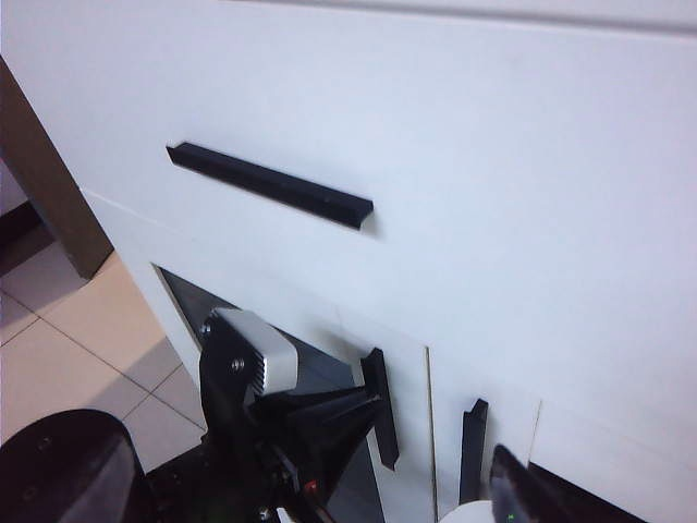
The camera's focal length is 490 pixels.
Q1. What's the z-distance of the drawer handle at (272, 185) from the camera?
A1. 26.8 cm

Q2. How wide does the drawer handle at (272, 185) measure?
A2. 1.6 cm

